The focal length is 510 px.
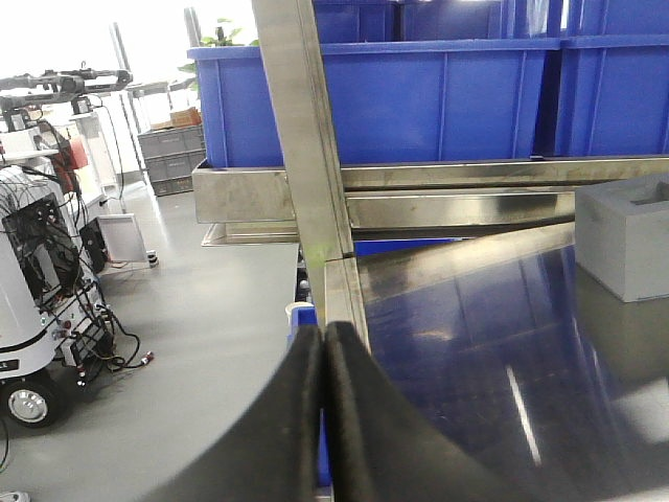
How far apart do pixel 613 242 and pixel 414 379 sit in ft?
0.711

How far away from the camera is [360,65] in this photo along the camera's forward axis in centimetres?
66.0

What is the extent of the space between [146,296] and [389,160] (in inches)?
85.78

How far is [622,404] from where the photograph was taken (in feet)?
1.111

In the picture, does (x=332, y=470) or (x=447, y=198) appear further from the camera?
(x=447, y=198)

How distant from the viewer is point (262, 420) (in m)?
0.078

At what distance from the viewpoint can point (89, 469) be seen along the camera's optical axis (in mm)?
1544

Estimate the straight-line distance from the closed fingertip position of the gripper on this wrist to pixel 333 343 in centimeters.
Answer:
1.7

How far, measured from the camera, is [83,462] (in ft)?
5.161

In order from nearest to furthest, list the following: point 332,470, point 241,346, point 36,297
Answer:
point 332,470 < point 36,297 < point 241,346

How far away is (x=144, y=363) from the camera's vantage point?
203.4 centimetres

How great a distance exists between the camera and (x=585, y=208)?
0.492 metres

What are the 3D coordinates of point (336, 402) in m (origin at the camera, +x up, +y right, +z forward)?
(-0.031, 0.002, 0.094)

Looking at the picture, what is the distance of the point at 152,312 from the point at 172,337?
319 mm

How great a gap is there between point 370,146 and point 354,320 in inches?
11.62

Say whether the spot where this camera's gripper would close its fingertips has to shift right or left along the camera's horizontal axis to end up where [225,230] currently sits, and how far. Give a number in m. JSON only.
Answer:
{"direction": "left", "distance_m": 0.132}

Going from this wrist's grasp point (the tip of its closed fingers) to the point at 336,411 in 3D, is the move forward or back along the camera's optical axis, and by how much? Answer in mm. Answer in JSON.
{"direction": "back", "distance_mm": 26}

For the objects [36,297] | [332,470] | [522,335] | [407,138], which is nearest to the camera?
[332,470]

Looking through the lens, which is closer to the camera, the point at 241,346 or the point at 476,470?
the point at 476,470

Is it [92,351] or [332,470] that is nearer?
[332,470]

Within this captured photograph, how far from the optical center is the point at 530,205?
0.633 m

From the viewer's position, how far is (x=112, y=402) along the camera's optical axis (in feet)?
6.021

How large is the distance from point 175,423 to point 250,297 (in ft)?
2.674

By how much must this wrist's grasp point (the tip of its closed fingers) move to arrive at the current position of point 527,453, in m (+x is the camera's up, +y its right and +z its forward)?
(-0.104, 0.122, 0.191)

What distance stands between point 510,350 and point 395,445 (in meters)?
0.373

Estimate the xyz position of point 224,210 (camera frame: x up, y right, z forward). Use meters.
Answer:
(0.025, -0.129, 0.677)

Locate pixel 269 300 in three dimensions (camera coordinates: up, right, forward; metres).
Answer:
(-0.325, -0.246, 2.367)
